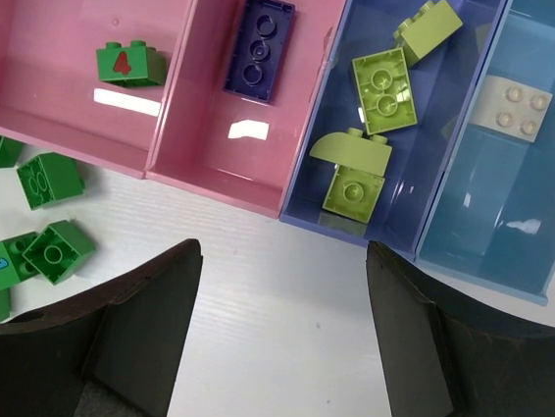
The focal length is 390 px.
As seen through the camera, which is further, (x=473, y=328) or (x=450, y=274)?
(x=450, y=274)

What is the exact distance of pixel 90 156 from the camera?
206mm

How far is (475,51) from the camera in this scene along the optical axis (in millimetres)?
192

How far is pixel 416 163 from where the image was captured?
23.6cm

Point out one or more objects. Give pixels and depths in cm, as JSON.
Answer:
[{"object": "dark purple brick", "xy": [260, 45], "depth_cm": 24.7}, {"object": "beige brick", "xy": [514, 110], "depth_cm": 22.9}, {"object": "containers", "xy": [211, 188], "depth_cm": 20.7}]

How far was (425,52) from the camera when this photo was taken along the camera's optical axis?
0.22 m

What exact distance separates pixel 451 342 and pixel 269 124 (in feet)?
0.71

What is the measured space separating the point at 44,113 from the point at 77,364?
0.26m

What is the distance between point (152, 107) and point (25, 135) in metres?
0.08

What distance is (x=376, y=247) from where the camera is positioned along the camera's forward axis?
133mm

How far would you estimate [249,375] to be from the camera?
0.977 feet

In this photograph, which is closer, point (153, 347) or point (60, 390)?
point (60, 390)

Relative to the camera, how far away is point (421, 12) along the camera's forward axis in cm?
22.0

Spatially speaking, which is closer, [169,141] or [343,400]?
[169,141]

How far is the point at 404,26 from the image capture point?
0.720ft

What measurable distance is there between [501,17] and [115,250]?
28.5 centimetres

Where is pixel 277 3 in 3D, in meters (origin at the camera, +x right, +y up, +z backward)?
(0.000, 0.128, -0.237)

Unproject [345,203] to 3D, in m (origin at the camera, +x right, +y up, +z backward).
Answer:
(0.045, 0.003, -0.250)
